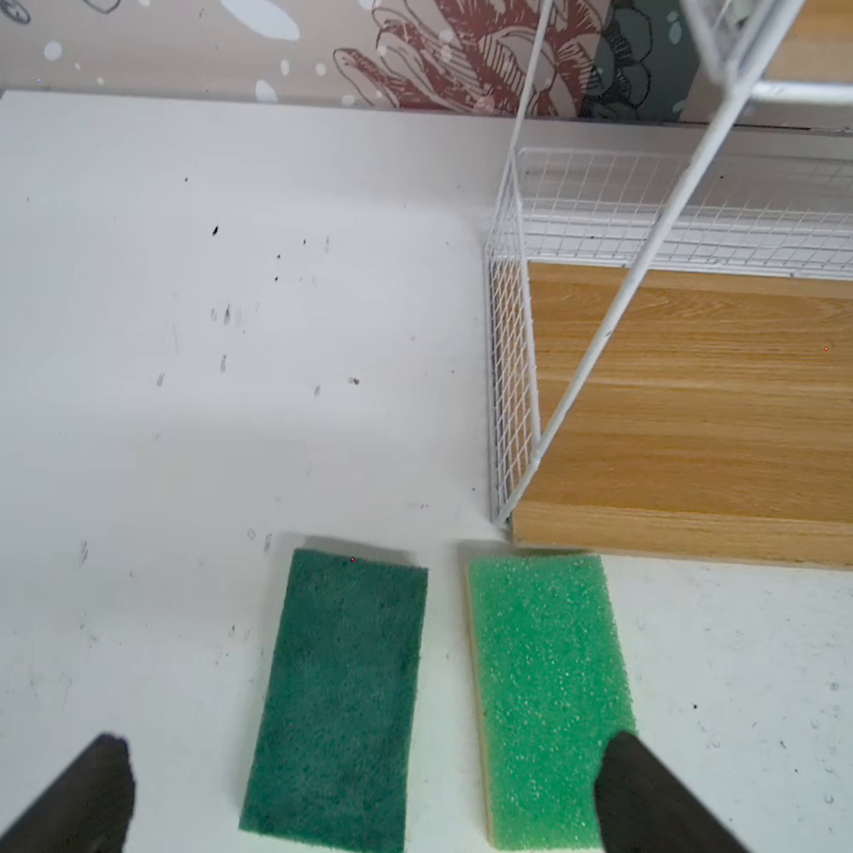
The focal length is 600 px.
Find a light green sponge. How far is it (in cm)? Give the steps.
Location: (546, 691)
Endpoints: (480, 707), (630, 693)
Size in pixels = √((630 − 480)² + (707 − 693)²) = 151 px
Actual size ≈ 6.9 cm
Depth = focal length × actual size / size in pixels = 600 × 6.9 / 151 = 27.4 cm
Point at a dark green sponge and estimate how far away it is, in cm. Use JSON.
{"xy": [341, 699], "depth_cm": 26.8}
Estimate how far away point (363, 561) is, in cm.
29.8
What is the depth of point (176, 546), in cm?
32.4
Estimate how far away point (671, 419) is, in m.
0.346
